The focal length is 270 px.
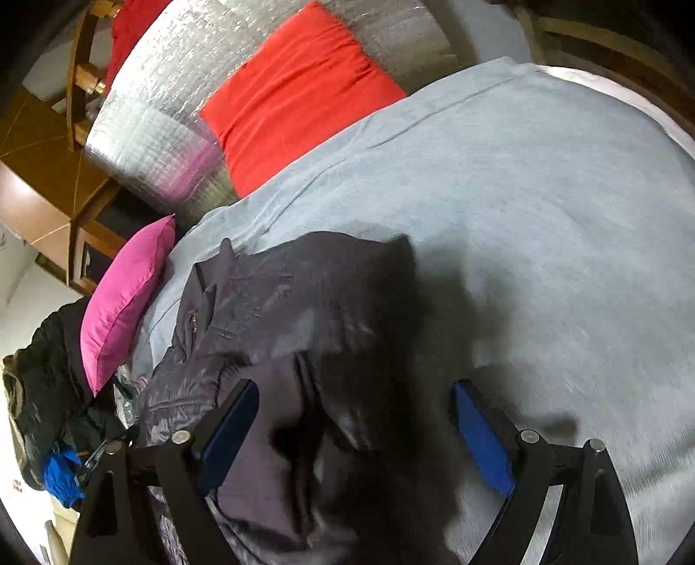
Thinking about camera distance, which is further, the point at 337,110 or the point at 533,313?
the point at 337,110

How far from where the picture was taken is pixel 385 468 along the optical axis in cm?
10.0

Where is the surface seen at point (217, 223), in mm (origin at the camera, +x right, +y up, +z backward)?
(-250, 153, -432)

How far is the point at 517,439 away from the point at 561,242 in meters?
0.109

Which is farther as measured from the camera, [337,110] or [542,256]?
[337,110]

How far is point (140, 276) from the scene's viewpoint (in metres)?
0.394

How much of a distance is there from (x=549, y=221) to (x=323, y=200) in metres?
0.230

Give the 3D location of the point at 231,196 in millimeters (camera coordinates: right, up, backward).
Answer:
(-415, 376, -790)

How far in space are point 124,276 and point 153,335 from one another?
5.58 inches

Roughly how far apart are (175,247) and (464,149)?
539 mm

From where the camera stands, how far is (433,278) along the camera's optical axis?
150 millimetres

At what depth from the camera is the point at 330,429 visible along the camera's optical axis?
10.4 cm

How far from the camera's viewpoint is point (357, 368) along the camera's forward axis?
0.111 metres

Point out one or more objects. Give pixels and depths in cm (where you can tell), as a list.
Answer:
- jacket (278, 322)
- silver quilted headboard (152, 113)
- pink pillow (126, 300): 38.8 cm
- red cushion (296, 91): 39.0 cm

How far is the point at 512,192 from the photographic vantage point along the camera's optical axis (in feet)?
0.466

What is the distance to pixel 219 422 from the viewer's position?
76 millimetres

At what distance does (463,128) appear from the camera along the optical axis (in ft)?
0.653

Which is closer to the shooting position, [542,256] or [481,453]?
[481,453]
